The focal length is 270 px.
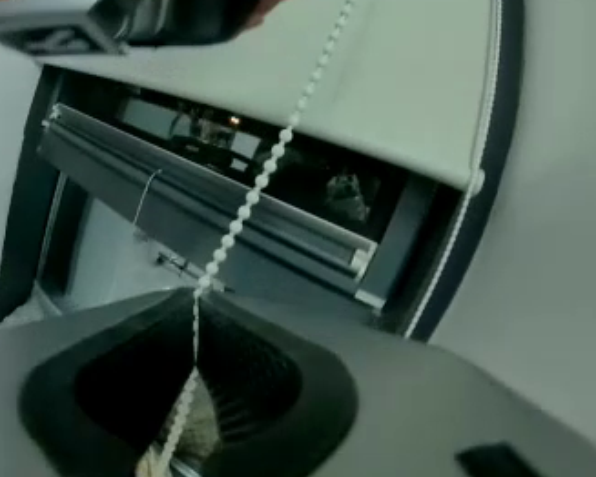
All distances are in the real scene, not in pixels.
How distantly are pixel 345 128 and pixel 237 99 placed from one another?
122 millimetres

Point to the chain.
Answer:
(285,135)

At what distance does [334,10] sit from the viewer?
244 mm

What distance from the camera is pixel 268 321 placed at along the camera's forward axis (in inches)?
2.90

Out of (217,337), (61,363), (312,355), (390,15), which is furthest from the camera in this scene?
(390,15)

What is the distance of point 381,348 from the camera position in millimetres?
62

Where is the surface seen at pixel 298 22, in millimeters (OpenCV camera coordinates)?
(17, -233, 252)

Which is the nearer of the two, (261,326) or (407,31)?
(261,326)

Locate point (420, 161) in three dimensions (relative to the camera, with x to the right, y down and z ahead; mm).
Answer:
(121, -68, 270)

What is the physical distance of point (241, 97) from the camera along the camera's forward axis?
0.28m

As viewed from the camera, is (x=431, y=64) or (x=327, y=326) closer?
(x=327, y=326)

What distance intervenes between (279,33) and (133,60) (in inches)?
8.50

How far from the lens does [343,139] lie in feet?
0.90

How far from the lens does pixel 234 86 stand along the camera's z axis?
274mm

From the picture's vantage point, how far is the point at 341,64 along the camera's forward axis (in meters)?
0.26

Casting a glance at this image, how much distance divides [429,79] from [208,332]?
0.961ft

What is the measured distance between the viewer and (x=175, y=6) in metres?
0.09

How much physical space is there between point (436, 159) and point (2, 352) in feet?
1.03
